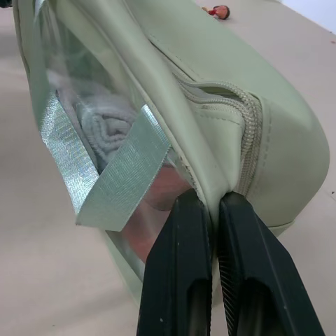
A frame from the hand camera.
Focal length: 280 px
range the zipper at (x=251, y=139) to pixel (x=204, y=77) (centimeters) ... 3.5
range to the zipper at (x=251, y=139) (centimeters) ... 9.7
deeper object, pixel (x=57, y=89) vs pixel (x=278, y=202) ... pixel (x=57, y=89)
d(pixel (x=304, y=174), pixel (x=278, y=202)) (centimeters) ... 1.7
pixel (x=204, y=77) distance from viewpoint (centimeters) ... 11.3
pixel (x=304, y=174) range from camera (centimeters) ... 11.4
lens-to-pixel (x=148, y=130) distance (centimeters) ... 9.6
